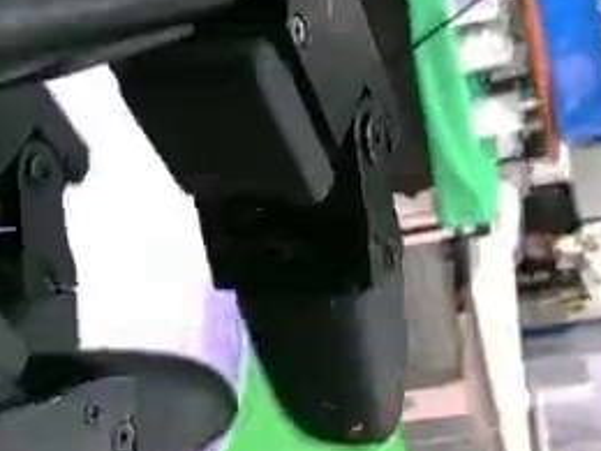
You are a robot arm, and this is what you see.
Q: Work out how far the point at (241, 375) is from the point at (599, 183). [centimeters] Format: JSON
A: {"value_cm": 118.7}
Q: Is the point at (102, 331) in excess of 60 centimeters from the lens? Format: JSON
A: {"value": false}
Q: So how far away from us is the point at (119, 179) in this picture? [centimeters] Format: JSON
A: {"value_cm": 34.5}
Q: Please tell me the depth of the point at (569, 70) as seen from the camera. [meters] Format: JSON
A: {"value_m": 1.175}
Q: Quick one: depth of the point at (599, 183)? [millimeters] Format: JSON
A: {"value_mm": 1440}
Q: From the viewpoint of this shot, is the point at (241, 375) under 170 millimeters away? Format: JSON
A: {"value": false}
